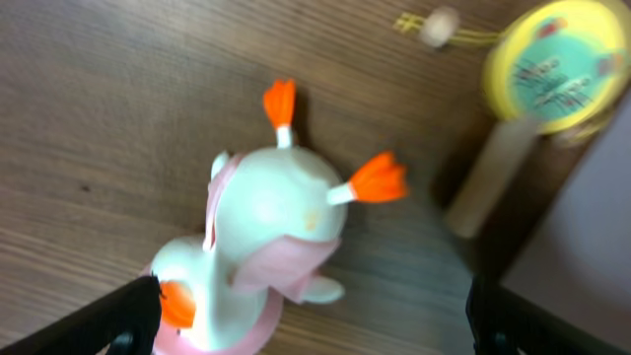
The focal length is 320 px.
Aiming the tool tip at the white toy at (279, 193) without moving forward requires 1 cm left and 2 cm up.
